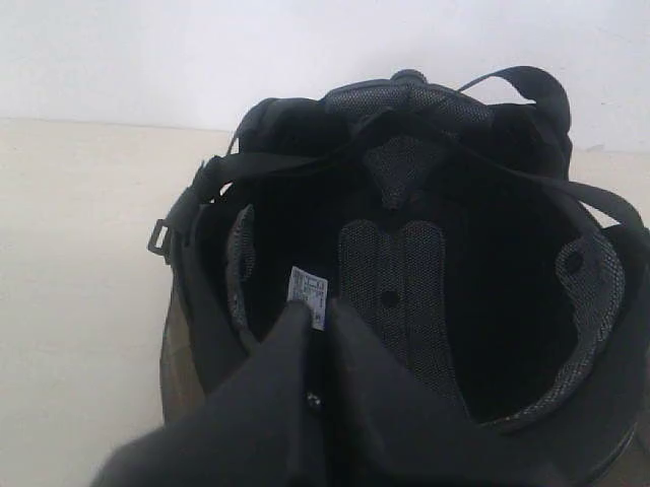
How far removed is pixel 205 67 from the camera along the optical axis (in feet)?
2.155

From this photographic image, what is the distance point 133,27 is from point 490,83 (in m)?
0.464

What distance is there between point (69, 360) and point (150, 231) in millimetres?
166

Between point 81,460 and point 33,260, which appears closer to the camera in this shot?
point 81,460

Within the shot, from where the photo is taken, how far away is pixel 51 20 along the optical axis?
62.3 centimetres

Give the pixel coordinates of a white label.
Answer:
[308,286]

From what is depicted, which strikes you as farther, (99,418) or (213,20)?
(213,20)

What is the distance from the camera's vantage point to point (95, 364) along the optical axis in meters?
0.354

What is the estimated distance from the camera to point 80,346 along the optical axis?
368 millimetres

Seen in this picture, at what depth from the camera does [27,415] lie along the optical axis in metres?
0.318

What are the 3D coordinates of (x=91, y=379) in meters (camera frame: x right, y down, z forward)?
(-0.157, 0.108, 0.342)

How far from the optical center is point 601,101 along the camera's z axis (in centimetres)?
67.8

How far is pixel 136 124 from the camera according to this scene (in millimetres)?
715

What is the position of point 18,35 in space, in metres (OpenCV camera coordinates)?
(-0.383, -0.233, 0.633)

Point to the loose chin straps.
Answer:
(274, 162)

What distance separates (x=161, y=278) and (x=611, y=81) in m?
0.612

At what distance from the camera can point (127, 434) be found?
1.013 ft

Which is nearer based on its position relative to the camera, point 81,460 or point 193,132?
point 81,460

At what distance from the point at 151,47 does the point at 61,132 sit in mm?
178
